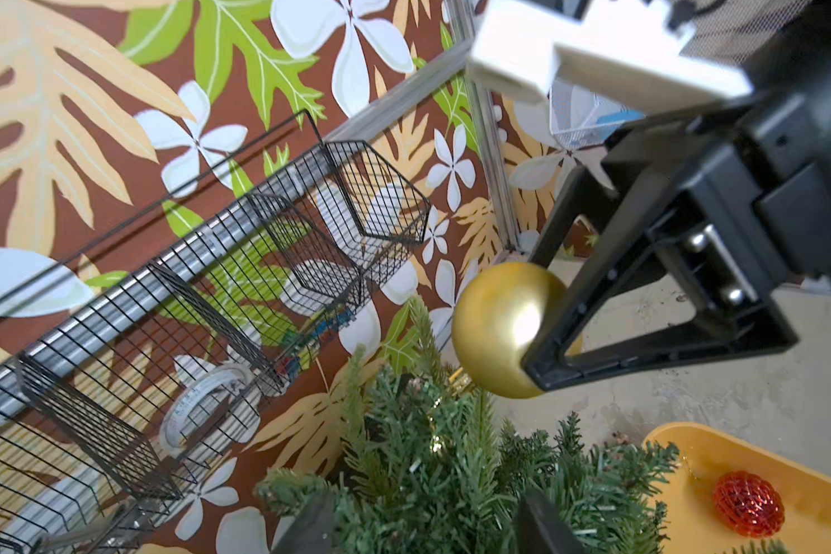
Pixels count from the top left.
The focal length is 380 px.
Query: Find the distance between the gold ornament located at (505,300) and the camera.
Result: 151 mm.
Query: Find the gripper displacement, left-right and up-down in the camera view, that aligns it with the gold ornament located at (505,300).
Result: Right by 31 mm, up by 19 mm.
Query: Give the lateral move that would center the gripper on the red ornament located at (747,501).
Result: Right by 308 mm.
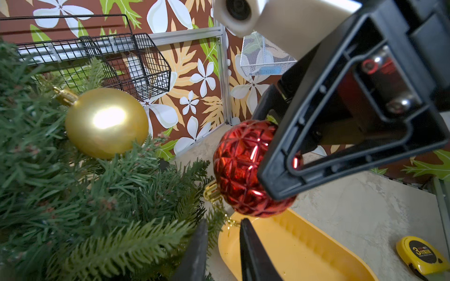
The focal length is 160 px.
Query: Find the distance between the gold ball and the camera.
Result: 114 mm.
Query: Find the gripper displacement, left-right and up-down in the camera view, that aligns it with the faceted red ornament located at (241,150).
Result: Right by 9 mm, up by 46 mm.
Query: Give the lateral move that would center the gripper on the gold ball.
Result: Left by 85 mm.
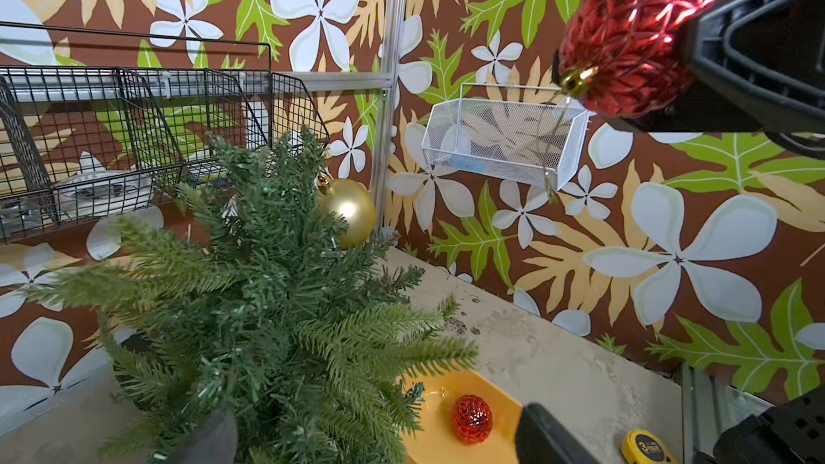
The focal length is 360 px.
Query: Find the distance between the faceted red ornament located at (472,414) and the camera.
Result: 478 mm.
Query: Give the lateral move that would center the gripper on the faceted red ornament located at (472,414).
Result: Right by 124 mm.
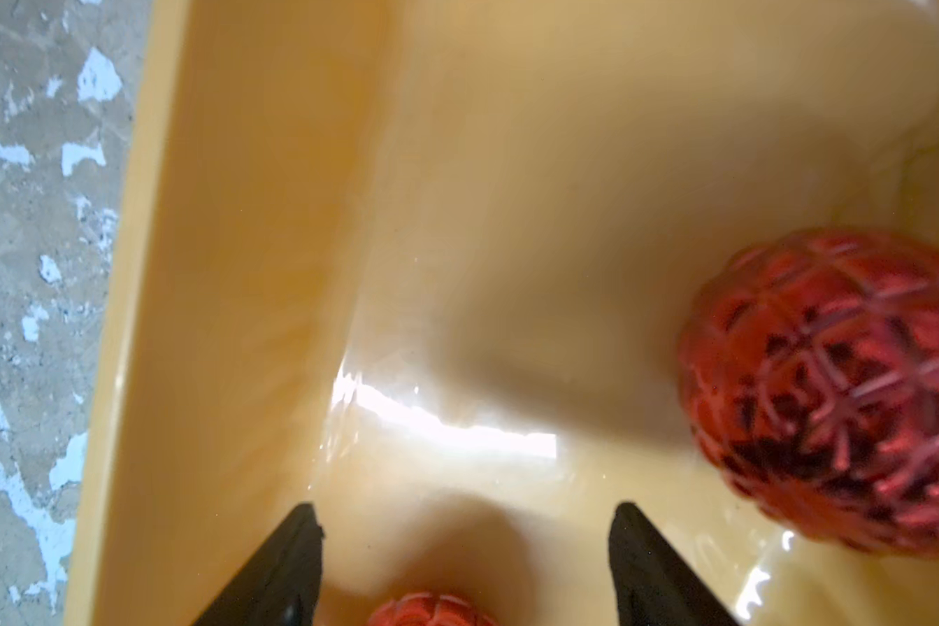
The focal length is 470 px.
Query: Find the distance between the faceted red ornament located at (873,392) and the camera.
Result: 71 mm.
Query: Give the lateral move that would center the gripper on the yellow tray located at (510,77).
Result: Right by 11 mm.
